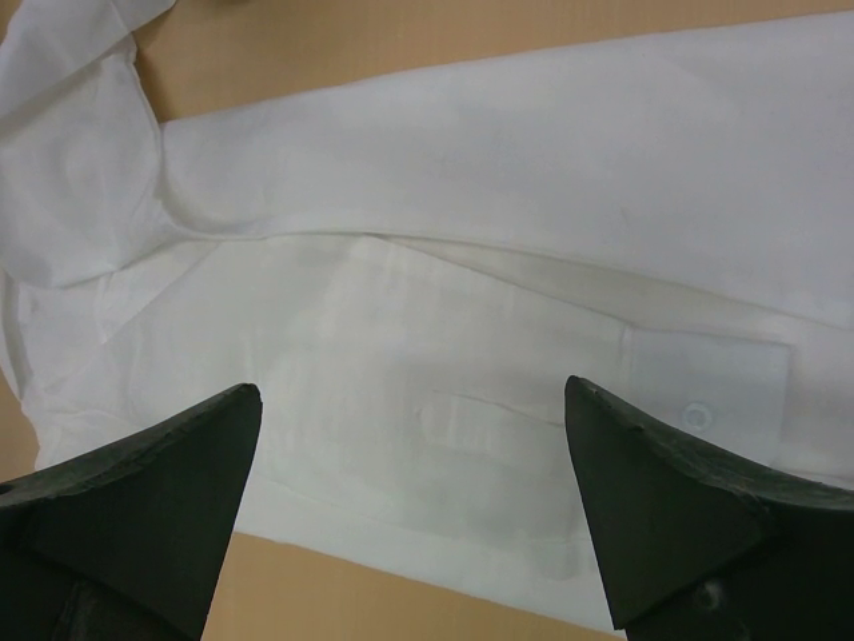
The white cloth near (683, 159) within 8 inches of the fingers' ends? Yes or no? Yes.
